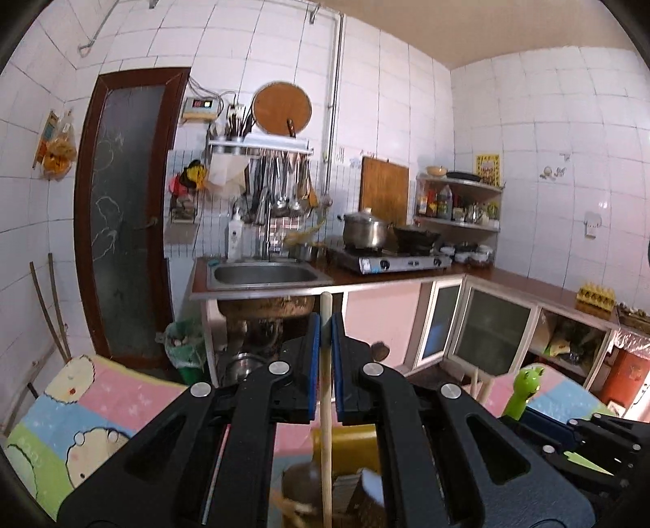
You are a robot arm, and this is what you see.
From the viewpoint of this photo, the long pale wooden stick handle at x=325, y=390 is 101 mm away.
The range from the camera to the pot at x=366, y=232 is 1245 mm.
When the dark door at x=122, y=211 and the yellow utensil box at x=345, y=447 are compared by camera distance, the farther is the dark door.
Ranking the point at x=234, y=56 and the point at x=434, y=412 by depth, the farther comes out as the point at x=234, y=56.
The estimated depth of the steel sink at x=264, y=274 from the camera is 1088 mm.
